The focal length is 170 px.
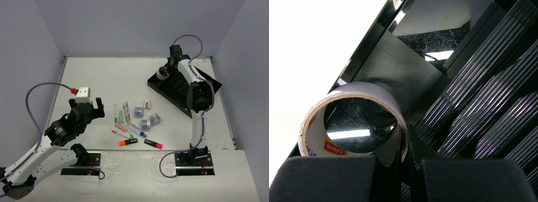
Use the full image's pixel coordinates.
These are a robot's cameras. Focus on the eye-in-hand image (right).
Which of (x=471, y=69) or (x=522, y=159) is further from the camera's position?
(x=522, y=159)

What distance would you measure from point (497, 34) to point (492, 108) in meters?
0.086

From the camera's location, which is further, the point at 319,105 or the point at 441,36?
the point at 441,36

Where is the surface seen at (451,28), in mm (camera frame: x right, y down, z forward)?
(50, -85, 186)

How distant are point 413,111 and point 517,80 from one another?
12.9 cm

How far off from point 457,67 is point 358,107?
131mm

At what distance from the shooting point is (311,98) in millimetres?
211

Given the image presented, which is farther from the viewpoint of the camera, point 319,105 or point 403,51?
point 403,51

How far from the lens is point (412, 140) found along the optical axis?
0.102 meters

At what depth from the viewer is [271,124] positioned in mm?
223

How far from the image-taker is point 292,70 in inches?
8.00

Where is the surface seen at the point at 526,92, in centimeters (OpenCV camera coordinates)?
(14.4, -1.4, 19.7)

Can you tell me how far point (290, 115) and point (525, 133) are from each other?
12.18 inches

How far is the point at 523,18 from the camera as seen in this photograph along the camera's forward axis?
0.177 m

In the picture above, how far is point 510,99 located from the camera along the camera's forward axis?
199 mm

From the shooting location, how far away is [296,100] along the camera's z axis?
213 millimetres

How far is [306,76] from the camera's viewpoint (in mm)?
204

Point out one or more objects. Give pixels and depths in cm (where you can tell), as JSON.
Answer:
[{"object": "black compartment tray", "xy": [504, 80], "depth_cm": 19.4}, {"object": "grey tape ring", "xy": [372, 91]}]
